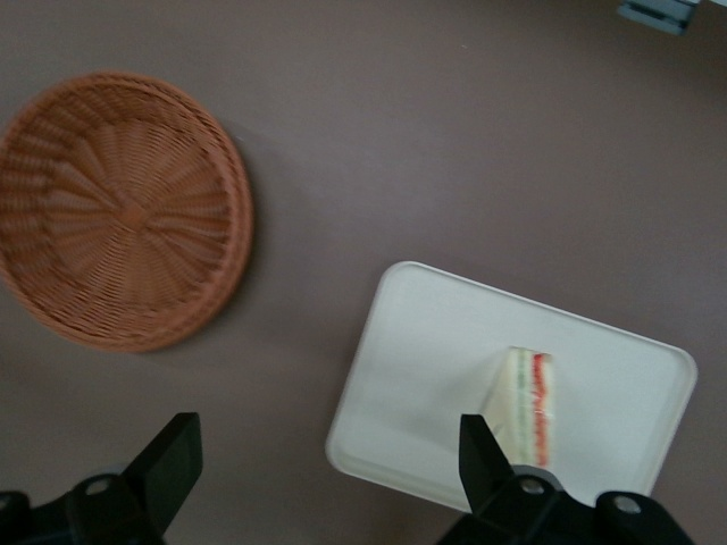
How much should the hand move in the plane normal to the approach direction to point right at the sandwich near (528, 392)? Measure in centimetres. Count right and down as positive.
[20.4, 13.8]
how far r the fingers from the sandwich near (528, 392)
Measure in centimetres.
41.3
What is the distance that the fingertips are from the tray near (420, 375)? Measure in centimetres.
36.8
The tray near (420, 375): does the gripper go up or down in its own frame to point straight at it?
down
